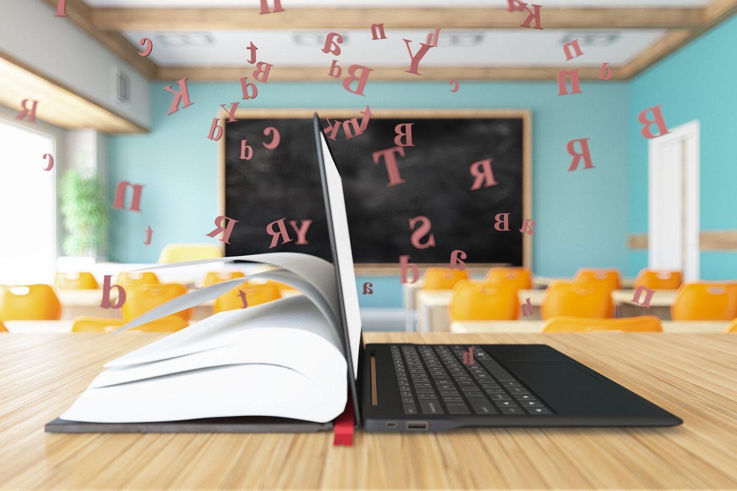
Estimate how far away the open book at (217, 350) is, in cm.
43.1
